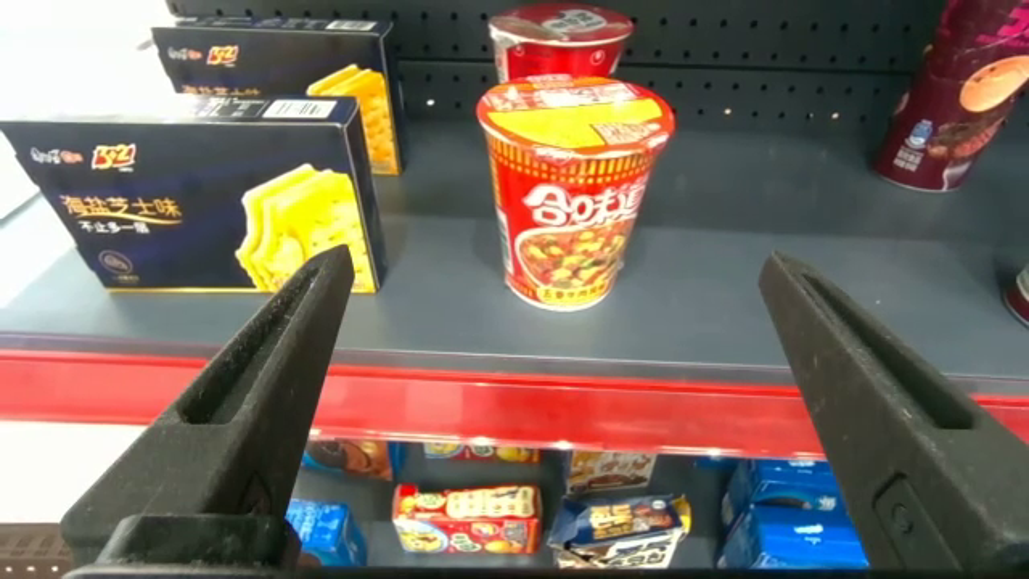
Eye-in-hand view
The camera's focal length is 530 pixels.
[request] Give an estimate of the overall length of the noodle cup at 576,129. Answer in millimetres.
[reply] About 116 millimetres.
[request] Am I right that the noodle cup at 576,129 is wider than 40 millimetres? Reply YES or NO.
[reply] YES.
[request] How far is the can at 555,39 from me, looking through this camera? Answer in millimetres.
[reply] About 305 millimetres.
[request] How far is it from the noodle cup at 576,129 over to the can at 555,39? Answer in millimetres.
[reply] About 111 millimetres.
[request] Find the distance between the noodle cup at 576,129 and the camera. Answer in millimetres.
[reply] About 226 millimetres.
